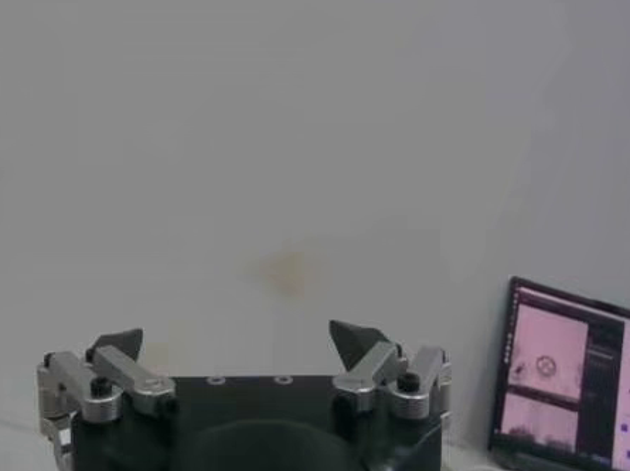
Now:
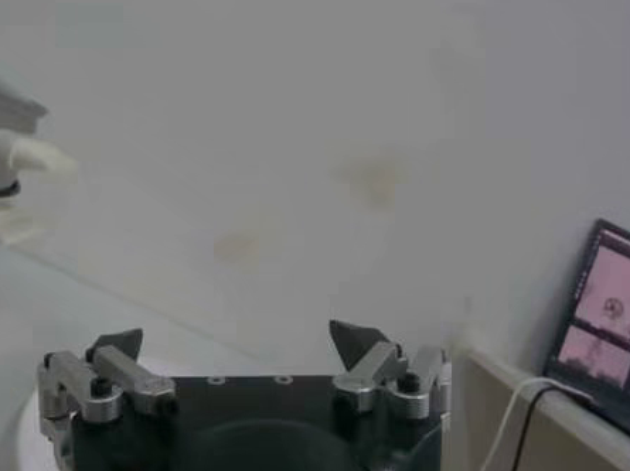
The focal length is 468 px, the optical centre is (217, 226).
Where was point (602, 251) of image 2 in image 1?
[522, 309]
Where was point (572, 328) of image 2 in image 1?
[509, 396]
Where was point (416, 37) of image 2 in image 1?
[297, 131]
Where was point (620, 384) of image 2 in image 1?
[571, 446]
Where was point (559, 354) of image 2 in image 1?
[501, 426]
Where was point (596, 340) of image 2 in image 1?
[536, 404]
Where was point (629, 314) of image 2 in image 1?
[563, 371]
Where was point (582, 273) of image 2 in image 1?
[508, 336]
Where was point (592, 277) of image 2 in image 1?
[518, 338]
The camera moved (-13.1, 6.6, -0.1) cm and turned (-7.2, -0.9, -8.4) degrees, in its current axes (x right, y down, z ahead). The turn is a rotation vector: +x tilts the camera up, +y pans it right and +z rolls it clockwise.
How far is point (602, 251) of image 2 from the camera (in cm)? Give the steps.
Same point in image 1: (522, 309)
Lens distortion: small
Corrected for the turn = (522, 309) rotated by (7.2, 0.9, 8.4) degrees = (515, 294)
Parallax in x = 515 - 602 = -87 px
Pixels from centre = 515 - 217 = 298 px
Depth = (focal length * move right - pixels from centre * move ahead) / parallax = (468 * (-13.1) - 298 * (-0.1)) / (-87) = (-6130.8 - (-29.8)) / (-87) = -6101 / (-87) = 70.1 cm
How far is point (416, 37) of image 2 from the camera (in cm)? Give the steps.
Same point in image 1: (297, 131)
Lens distortion: small
Corrected for the turn = (297, 131) rotated by (7.2, 0.9, 8.4) degrees = (325, 82)
Parallax in x = 325 - 416 = -91 px
Pixels from centre = 325 - 217 = 108 px
Depth = (focal length * move right - pixels from centre * move ahead) / parallax = (468 * (-13.1) - 108 * (-0.1)) / (-91) = (-6130.8 - (-10.8)) / (-91) = -6120 / (-91) = 67.3 cm
